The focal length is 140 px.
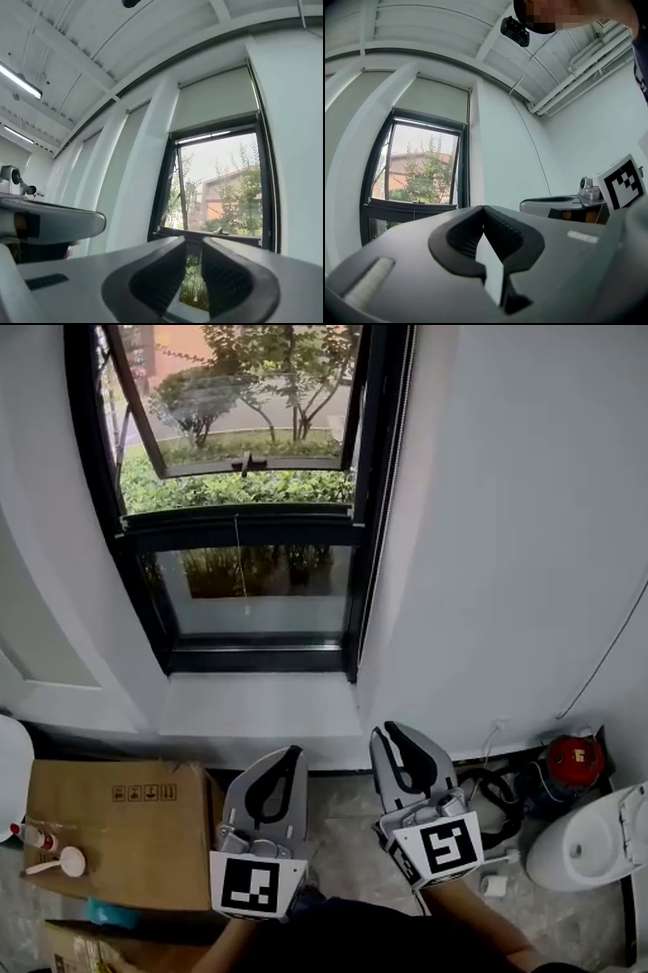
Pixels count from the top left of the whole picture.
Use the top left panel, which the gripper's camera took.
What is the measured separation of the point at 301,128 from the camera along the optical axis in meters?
0.322

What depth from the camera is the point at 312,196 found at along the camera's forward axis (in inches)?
8.94

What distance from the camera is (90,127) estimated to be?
9.148 ft

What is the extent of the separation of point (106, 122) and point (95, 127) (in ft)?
1.338

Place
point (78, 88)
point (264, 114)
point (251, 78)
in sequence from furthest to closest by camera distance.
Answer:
point (78, 88)
point (251, 78)
point (264, 114)

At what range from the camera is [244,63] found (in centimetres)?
95.1

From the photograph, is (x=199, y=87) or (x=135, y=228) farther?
(x=199, y=87)

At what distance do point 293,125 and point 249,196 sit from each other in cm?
54.6

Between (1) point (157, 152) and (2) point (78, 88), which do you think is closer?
(1) point (157, 152)

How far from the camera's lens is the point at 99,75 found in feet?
5.906

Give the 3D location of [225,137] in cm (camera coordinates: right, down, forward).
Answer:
(48.0, -18.8, 94.4)

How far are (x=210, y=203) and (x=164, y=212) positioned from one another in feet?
1.139

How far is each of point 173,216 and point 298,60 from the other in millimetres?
1360

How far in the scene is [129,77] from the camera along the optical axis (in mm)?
1645

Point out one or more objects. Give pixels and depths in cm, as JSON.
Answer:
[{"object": "blind", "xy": [214, 100], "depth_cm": 100.4}]

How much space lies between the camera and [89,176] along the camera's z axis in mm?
1582

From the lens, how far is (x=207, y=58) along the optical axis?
3.570 ft

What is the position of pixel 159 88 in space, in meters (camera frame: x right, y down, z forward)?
(-0.043, -0.701, 1.241)
